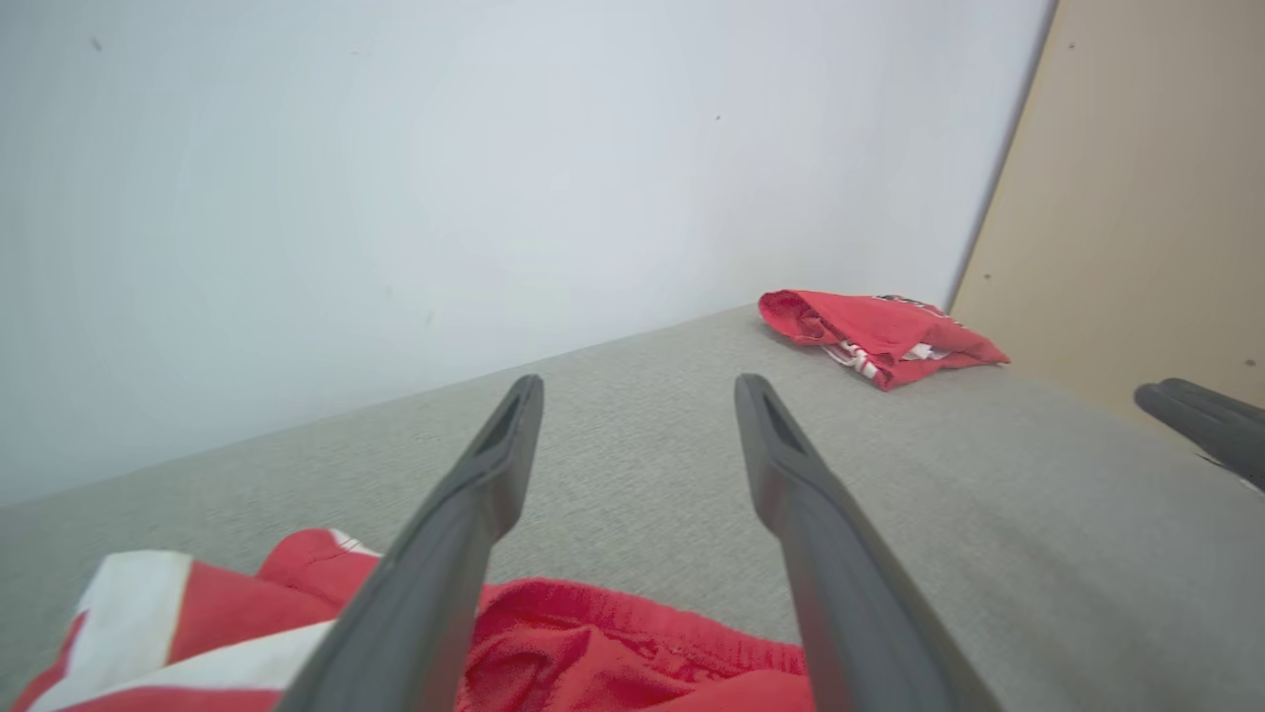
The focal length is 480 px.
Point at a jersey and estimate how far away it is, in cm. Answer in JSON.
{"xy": [880, 331], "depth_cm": 43.0}
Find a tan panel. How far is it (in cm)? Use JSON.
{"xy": [1145, 198], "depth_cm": 82.8}
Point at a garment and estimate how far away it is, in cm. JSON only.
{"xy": [593, 653], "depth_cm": 15.5}
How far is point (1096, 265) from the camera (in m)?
0.922
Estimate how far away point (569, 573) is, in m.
0.226
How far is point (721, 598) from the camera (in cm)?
22.1
